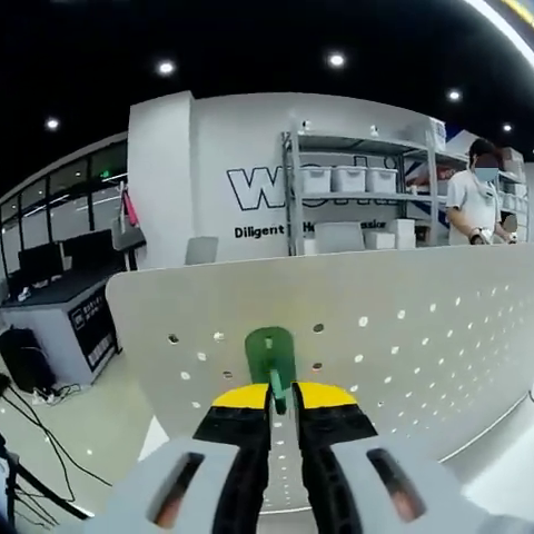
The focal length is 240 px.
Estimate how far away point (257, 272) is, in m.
0.11
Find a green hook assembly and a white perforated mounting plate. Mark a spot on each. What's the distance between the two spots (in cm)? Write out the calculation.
Green hook assembly: at (272, 358), depth ~ 12.0 cm
White perforated mounting plate: at (417, 323), depth ~ 12.7 cm
Offset in the image plane ~ 9.2 cm
Depth offset = 12.7 - 12.0 = 0.7 cm
Straight-line distance = sqrt(offset in the image plane**2 + depth offset**2) = sqrt(9.2**2 + 0.7**2) = 9.2 cm
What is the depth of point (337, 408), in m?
0.07
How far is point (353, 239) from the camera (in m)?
2.10
